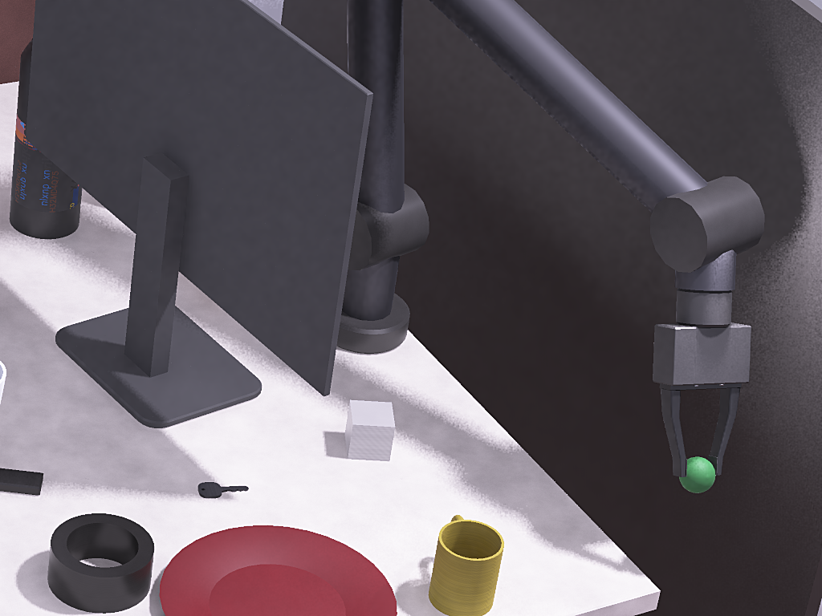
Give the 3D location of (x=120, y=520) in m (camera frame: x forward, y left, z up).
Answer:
(3.081, 0.310, -0.227)

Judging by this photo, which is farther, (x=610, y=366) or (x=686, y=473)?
(x=610, y=366)

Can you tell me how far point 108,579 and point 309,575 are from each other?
236mm

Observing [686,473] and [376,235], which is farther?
[376,235]

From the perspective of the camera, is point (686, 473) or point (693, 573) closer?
point (686, 473)

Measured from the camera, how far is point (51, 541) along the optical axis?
9.958 feet

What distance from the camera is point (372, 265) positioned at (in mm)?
3444

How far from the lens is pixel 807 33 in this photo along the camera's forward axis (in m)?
3.142

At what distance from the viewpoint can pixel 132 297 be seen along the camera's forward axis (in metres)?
3.365

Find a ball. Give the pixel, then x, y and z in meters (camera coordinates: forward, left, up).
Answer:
[698,475], at (3.142, -0.313, -0.182)

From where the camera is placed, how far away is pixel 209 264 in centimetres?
326.4

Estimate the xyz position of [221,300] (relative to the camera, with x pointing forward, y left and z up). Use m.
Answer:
(3.262, 0.214, 0.009)

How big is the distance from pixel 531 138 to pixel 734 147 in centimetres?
42.0

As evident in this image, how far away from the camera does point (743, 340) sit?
315.1 centimetres

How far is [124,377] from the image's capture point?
3.372m

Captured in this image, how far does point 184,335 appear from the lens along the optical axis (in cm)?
346.1

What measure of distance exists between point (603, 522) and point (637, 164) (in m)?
0.688

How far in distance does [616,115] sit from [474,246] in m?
0.687
